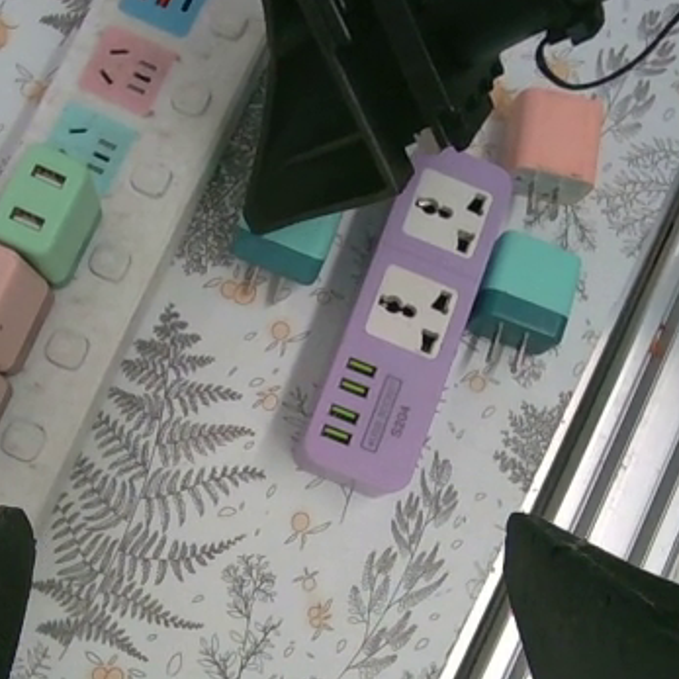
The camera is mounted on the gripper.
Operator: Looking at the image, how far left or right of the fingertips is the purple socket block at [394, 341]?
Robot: 0.055 metres to the right
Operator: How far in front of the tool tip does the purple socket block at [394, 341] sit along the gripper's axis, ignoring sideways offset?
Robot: 0.162 metres
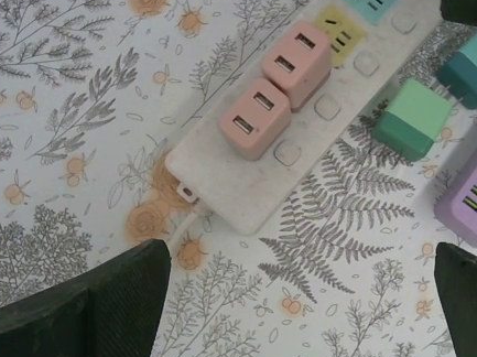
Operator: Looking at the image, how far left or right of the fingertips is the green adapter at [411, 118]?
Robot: 0.077 metres to the right
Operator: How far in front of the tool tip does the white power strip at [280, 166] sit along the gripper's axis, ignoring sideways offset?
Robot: 0.119 metres
